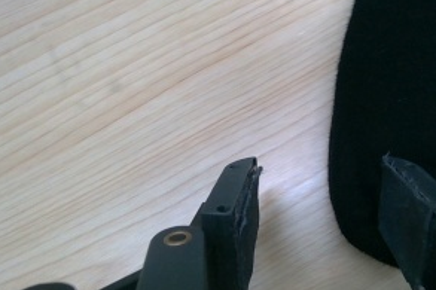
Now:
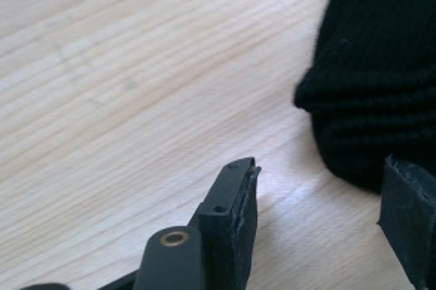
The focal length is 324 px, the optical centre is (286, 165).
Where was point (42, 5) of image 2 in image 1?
[39, 4]
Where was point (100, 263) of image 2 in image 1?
[76, 267]
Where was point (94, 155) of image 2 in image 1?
[77, 158]
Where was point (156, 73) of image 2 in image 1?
[143, 76]
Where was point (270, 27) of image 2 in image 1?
[259, 28]
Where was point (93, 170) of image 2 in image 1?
[75, 173]
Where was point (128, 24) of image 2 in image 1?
[119, 24]
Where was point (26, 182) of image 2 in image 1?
[13, 182]
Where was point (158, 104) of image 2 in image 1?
[142, 108]
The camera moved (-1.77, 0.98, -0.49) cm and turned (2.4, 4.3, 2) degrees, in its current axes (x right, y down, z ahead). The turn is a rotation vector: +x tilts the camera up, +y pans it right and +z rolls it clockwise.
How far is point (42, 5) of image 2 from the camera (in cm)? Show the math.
In image 1: (39, 4)
Lens distortion: small
Without the rotation = (39, 4) rotated by (-2.4, -4.3, -2) degrees = (-2, 20)
Disparity in x = -2 - 42 = -44 px
Pixels from centre = -2 - 286 = -288 px
Depth = (focal length * move right - pixels from centre * move ahead) / disparity = (324 * (-1.77) - (-288) * (-0.49)) / (-44) = (-573.48 - 141.12) / (-44) = -714.6 / (-44) = 16.2 cm
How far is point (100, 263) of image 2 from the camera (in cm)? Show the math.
In image 1: (76, 267)
Lens distortion: small
Without the rotation = (76, 267) rotated by (-2.4, -4.3, -2) degrees = (40, 296)
Disparity in x = 40 - 100 = -60 px
Pixels from centre = 40 - 286 = -246 px
Depth = (focal length * move right - pixels from centre * move ahead) / disparity = (324 * (-1.77) - (-246) * (-0.49)) / (-60) = (-573.48 - 120.54) / (-60) = -694.02 / (-60) = 11.6 cm
